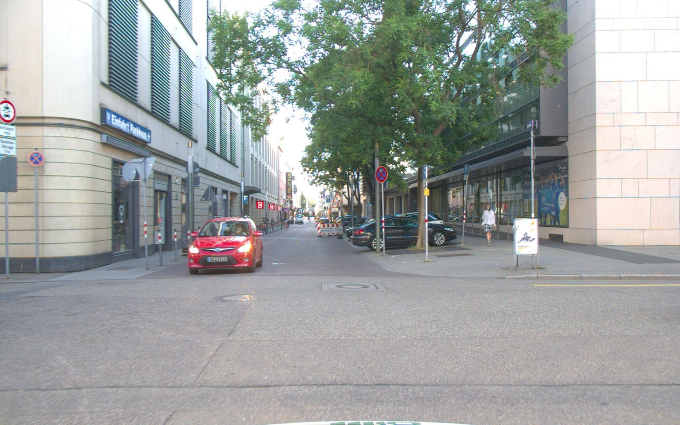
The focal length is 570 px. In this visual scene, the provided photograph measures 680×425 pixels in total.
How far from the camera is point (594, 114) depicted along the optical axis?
21327 millimetres

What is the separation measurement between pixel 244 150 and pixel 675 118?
44346 millimetres

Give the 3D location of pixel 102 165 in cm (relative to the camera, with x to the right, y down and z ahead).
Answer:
(-778, -132, 1829)

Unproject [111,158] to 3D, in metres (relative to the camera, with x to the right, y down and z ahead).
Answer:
(-7.81, -1.62, 19.11)

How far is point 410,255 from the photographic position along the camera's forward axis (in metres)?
20.5

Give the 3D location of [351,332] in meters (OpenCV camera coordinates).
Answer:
(0.07, 1.49, 7.27)

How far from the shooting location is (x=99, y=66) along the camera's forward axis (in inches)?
712

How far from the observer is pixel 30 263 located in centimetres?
1608

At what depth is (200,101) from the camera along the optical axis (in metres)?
34.3

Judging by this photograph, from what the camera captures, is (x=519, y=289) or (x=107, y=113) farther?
(x=107, y=113)

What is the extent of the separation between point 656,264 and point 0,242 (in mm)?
18140

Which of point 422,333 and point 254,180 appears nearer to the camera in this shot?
point 422,333

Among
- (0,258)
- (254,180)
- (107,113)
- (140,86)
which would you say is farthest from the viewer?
(254,180)

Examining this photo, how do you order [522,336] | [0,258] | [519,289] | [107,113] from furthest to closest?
[107,113], [0,258], [519,289], [522,336]

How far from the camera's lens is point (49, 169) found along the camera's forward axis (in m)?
16.5

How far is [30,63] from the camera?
641 inches

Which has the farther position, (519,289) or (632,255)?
(632,255)

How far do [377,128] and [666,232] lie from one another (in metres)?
11.5

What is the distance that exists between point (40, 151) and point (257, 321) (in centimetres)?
1172

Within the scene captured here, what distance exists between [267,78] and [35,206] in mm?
8239

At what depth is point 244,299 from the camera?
9.83m

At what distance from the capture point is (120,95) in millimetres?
19916

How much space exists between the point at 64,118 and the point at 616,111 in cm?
1875
